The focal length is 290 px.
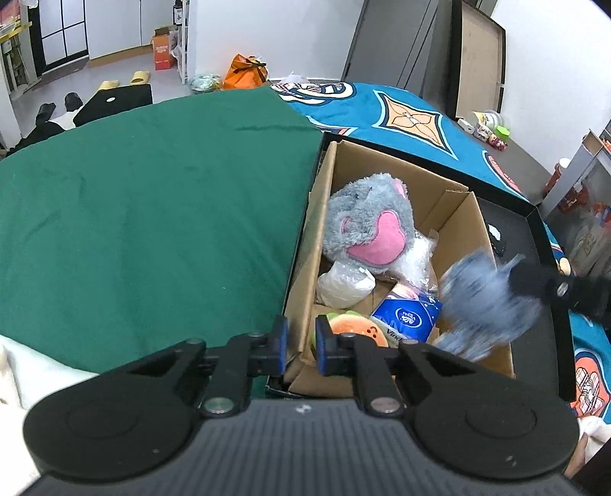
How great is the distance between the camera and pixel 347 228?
0.723ft

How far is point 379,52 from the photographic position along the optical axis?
47.66 inches

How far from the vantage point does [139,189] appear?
12.37 inches

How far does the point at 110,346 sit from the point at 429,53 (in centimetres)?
92.2

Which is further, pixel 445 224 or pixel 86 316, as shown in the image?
pixel 445 224

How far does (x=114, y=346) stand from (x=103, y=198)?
200 millimetres

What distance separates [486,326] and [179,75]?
1.948m

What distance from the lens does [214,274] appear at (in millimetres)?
266

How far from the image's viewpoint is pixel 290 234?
0.308 meters

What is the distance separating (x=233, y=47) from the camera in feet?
3.640

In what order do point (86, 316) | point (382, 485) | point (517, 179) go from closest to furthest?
point (382, 485)
point (86, 316)
point (517, 179)

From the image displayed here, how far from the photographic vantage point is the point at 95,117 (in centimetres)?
74.1

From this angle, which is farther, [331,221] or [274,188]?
[274,188]

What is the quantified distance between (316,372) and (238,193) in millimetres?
252

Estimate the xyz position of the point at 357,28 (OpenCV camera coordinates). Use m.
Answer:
(0.328, -1.319, 1.254)

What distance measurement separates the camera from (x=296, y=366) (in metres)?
0.137

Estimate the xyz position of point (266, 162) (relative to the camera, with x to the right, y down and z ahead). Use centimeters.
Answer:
(-4.8, -12.4, 37.3)

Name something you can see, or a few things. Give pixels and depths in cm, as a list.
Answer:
- cardboard box wall (306, 290): 15.5 cm
